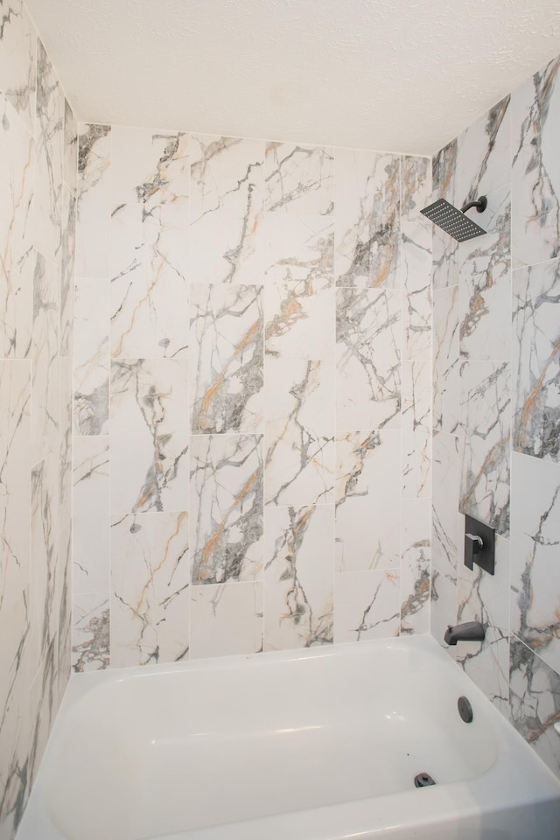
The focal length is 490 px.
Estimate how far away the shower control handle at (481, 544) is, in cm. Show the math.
Endpoints: (472, 516), (471, 570)
Real size ~ 18.1 cm
Apparent size = sqrt((472 - 471)**2 + (570 - 516)**2) = 54 px
Depth = focal length * real size / apparent size = 490 * 18.1 / 54 = 164.2 cm
